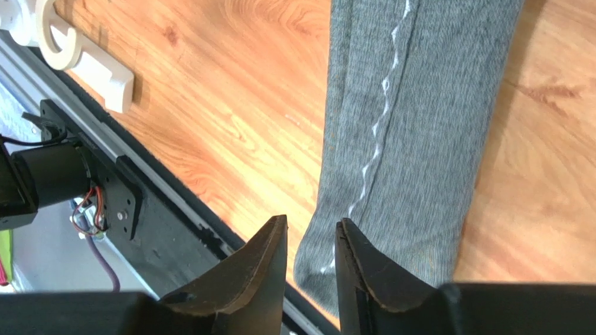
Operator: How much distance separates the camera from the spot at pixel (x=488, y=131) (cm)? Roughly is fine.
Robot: Estimated at 17 centimeters.
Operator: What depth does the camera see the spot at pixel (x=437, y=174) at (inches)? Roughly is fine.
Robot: 7 inches or so.
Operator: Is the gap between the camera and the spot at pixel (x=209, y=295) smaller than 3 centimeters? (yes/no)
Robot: No.
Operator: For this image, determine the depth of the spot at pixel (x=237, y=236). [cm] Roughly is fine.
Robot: 32 centimeters, roughly.
